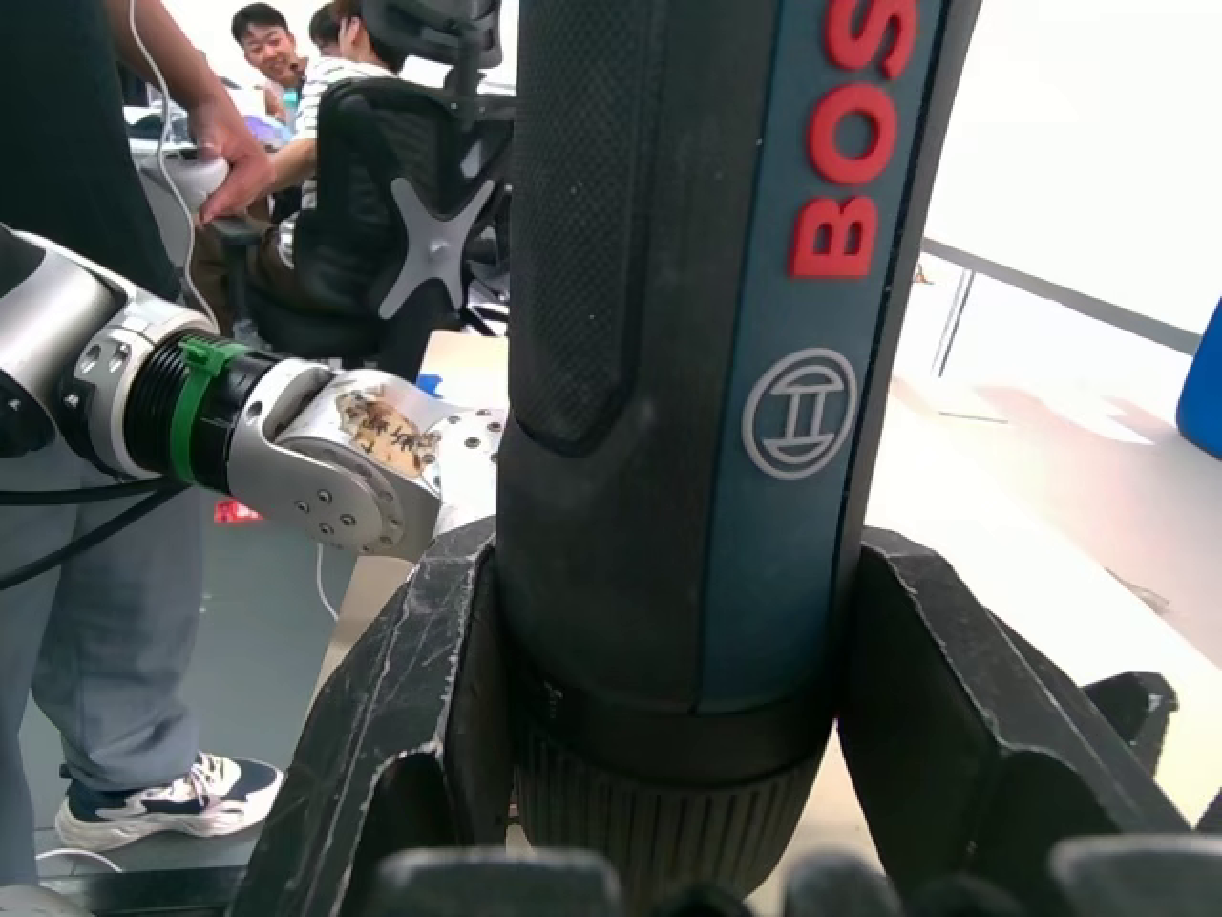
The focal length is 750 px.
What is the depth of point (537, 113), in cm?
6.1
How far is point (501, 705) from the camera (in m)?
0.077
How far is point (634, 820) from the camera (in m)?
0.077
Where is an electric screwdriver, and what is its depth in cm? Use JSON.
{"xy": [728, 157], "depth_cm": 5.4}
